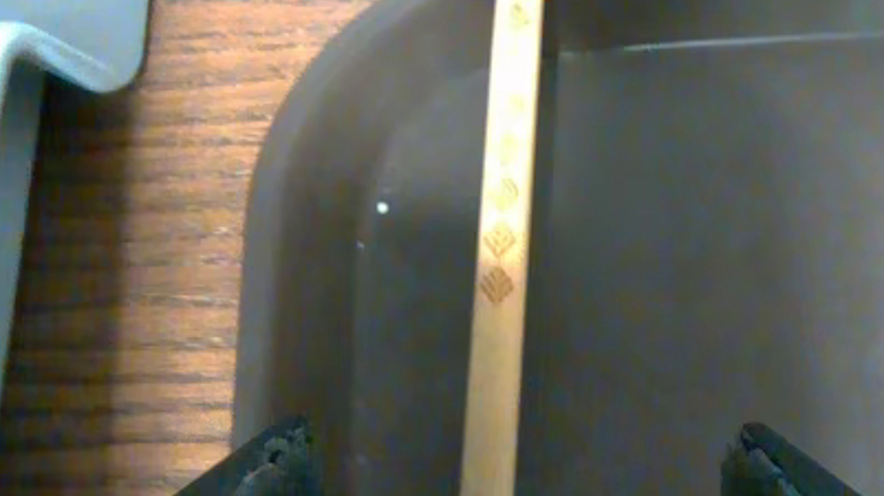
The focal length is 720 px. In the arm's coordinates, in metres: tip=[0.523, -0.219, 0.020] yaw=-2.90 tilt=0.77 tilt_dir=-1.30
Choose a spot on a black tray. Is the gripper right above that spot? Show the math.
Black tray: pixel (863, 113)
Spot straight below the gripper: (517, 458)
Gap right in the picture ≈ 0.062 m
Gap up in the picture ≈ 0.059 m
Picture right, in the arm's axes = (cos(yaw), sin(yaw)) = (cos(-2.90), sin(-2.90)) = (-0.971, -0.239)
Picture up, in the arm's axes = (-sin(yaw), cos(yaw)) = (0.239, -0.971)
Move = gap right · picture right + gap up · picture up = 0.062 · (-0.971, -0.239) + 0.059 · (0.239, -0.971) = (-0.046, -0.072) m
New position = tip + move = (0.523, -0.219) + (-0.046, -0.072) = (0.477, -0.291) m
Distance to move = √((-0.046)² + (-0.072)²) = 0.085 m
Lined up (within 0.02 m)? 0.085 ≥ 0.02, so no
